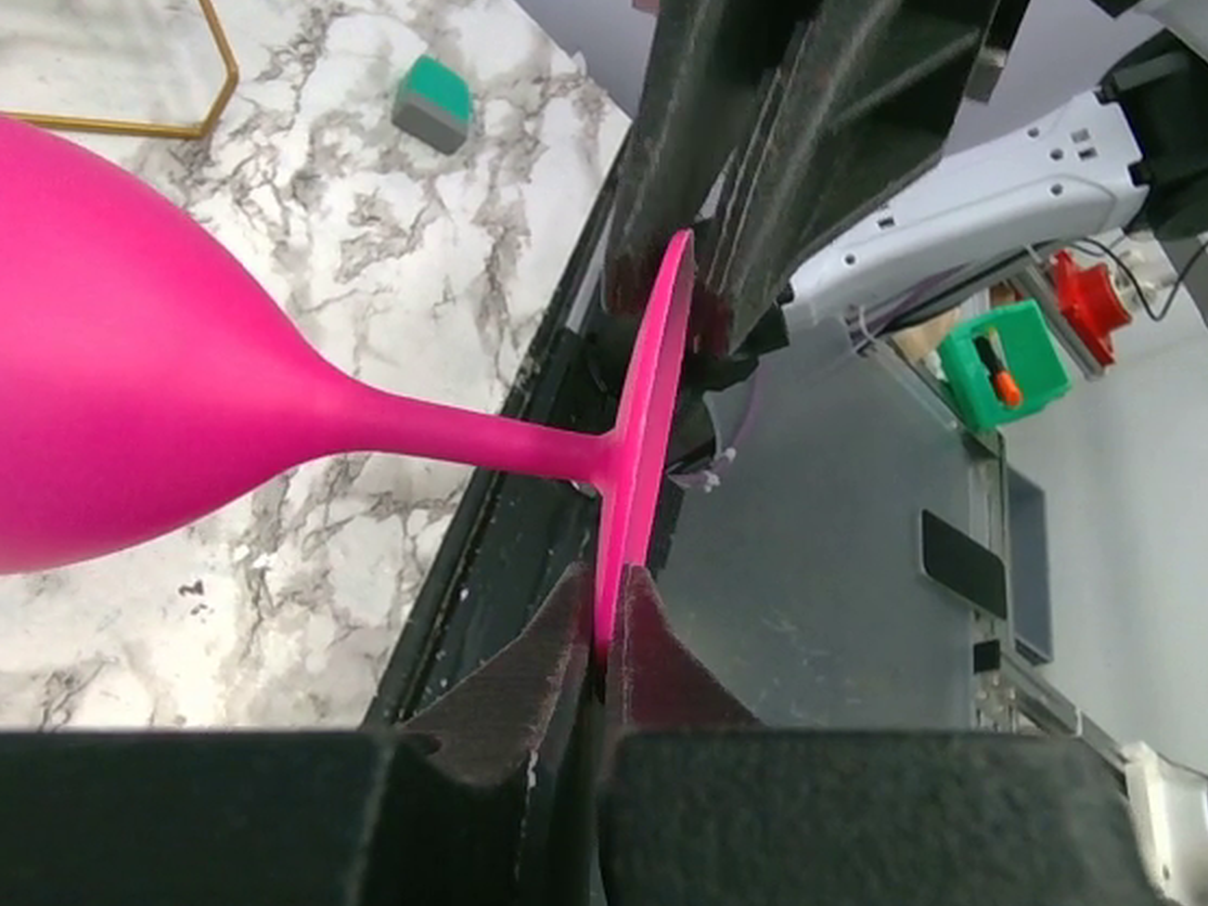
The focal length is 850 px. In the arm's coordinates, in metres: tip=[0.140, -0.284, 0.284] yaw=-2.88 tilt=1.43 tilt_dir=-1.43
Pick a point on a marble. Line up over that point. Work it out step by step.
Marble: at (413, 259)
Where the gripper would land: (172, 780)
Gap right in the picture ≈ 0.055 m
Gap up in the picture ≈ 0.298 m
Picture right, in the arm's axes = (cos(yaw), sin(yaw)) = (cos(-2.88), sin(-2.88)) = (-0.966, -0.259)
Picture up, in the arm's axes = (-sin(yaw), cos(yaw)) = (0.259, -0.966)
Move = gap right × picture right + gap up × picture up = 0.055 × (-0.966, -0.259) + 0.298 × (0.259, -0.966) = (0.024, -0.302) m
Target = tip + move = (0.140, -0.284) + (0.024, -0.302) = (0.164, -0.586) m
Distance to move = √(0.024² + (-0.302)²) = 0.303 m
Lined up before moving (within 0.02 m)? 0.303 ≥ 0.02, so no
